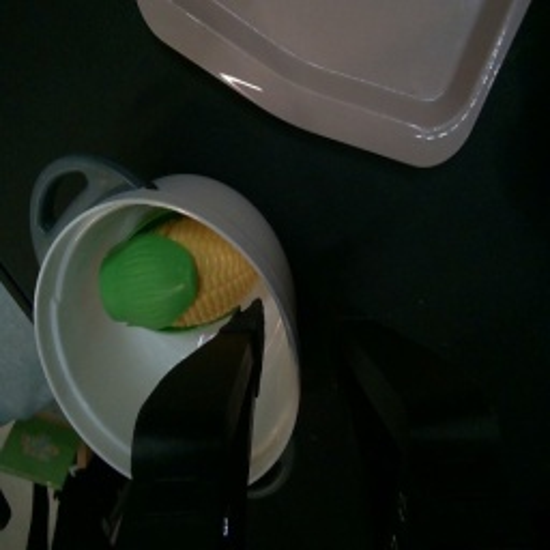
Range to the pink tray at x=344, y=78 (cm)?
11 cm
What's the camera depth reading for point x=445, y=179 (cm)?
12 cm
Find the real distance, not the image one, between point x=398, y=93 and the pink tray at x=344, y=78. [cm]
2 cm
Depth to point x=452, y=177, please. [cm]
12 cm
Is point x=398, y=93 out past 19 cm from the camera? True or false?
false
